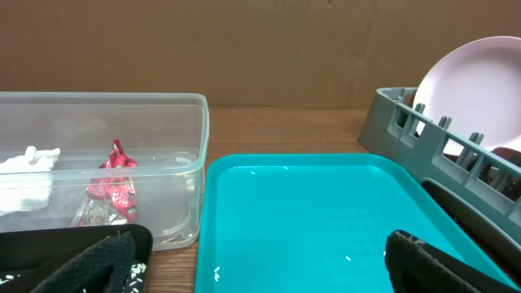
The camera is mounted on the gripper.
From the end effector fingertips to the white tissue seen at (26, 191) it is 0.226 m.
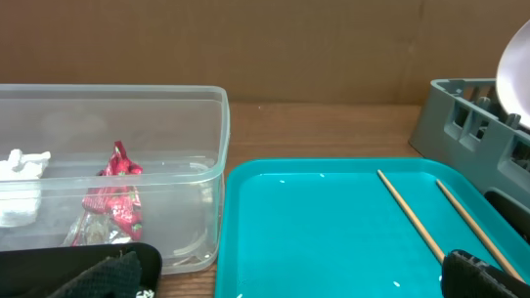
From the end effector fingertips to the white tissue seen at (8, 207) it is 0.231 m.
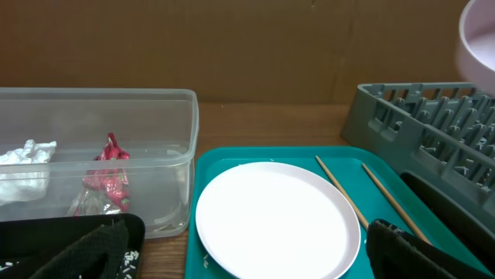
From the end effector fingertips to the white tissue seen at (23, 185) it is 0.230 m.
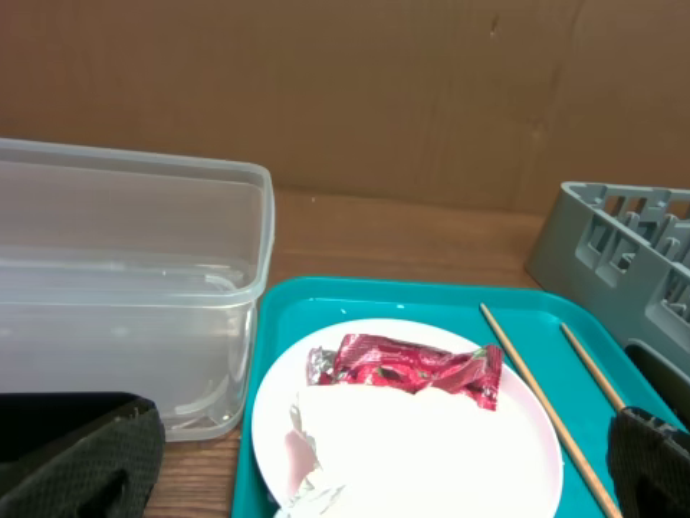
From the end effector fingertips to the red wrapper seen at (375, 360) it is 0.210 m.
